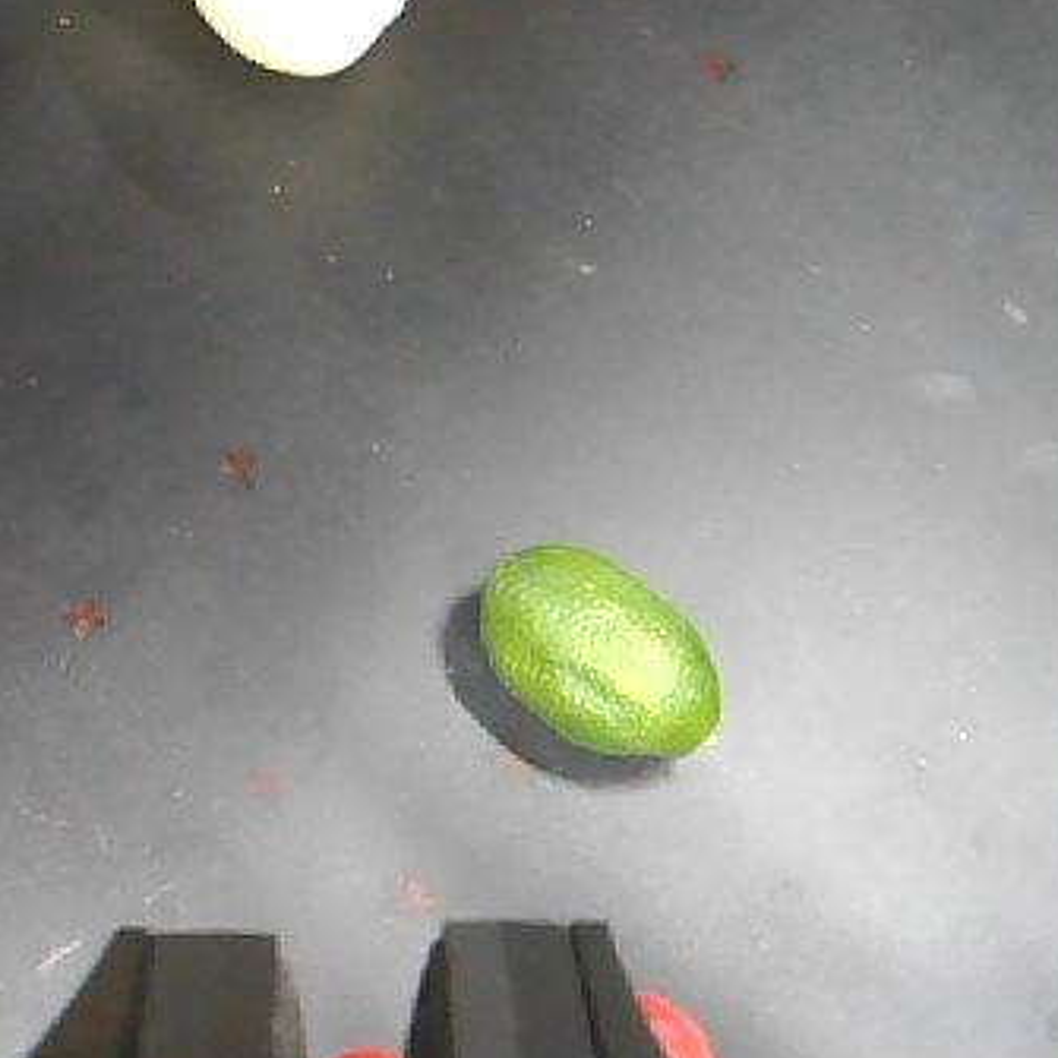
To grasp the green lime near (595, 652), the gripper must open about five centimetres.
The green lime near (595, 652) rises five centimetres from the tabletop.
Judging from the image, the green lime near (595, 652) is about eight centimetres long.
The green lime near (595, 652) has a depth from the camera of forty-six centimetres.
